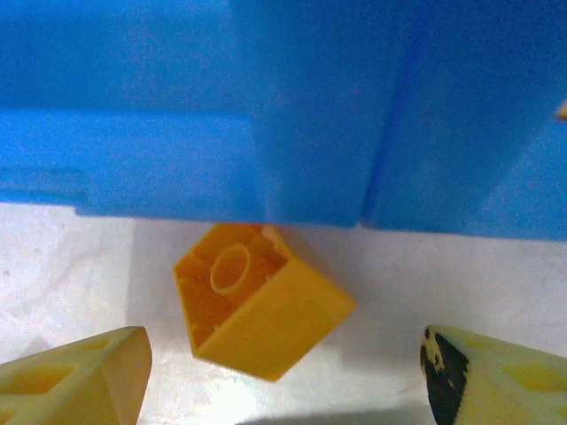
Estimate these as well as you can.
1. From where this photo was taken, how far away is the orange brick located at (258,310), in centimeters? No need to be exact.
Approximately 7 cm.
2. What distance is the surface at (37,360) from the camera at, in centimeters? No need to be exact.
Approximately 7 cm.
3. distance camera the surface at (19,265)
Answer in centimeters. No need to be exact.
Approximately 11 cm.
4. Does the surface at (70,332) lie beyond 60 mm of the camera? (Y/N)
Y.
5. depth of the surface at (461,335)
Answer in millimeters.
Approximately 82 mm.
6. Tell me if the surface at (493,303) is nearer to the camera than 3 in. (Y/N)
N.
